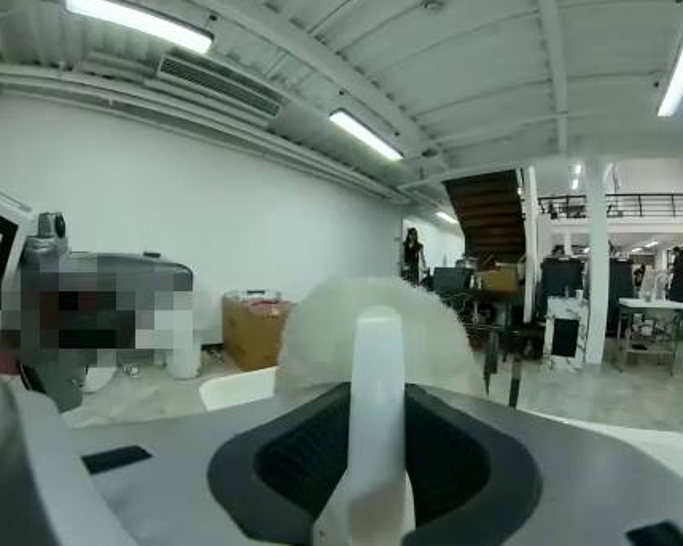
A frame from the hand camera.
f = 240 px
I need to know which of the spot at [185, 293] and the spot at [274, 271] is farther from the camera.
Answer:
the spot at [274, 271]
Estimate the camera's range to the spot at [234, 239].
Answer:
approx. 3.02 meters
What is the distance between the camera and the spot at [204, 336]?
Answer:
approx. 2.78 meters
